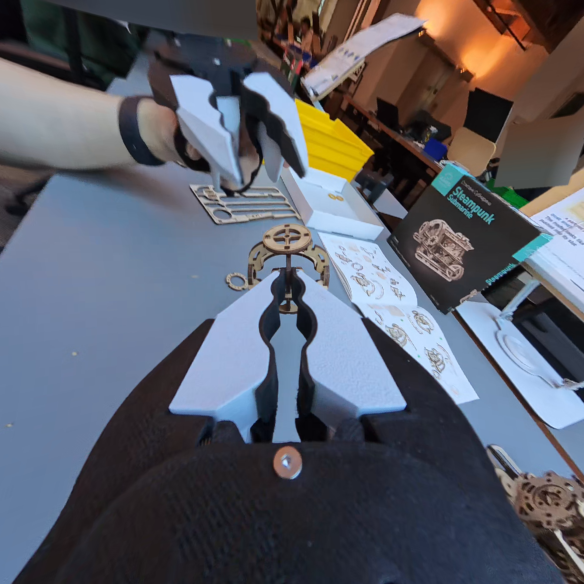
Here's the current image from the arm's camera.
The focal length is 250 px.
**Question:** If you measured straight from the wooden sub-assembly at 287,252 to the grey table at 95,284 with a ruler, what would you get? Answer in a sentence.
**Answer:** The actual distance between the wooden sub-assembly at 287,252 and the grey table at 95,284 is close to 18.4 centimeters.

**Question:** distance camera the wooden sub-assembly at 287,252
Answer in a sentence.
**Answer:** Measured from the camera, the wooden sub-assembly at 287,252 is 14.2 centimeters away.

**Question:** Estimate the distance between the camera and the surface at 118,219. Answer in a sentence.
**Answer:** In this image, the depth of the surface at 118,219 is roughly 27.1 centimeters.

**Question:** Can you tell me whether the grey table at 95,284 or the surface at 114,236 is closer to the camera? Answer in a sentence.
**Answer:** Between the grey table at 95,284 and the surface at 114,236, the lens is nearest to the grey table at 95,284.

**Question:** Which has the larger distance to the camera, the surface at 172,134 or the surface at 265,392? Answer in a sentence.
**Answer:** Of the pair the surface at 172,134 and the surface at 265,392, the one farther out is the surface at 172,134.

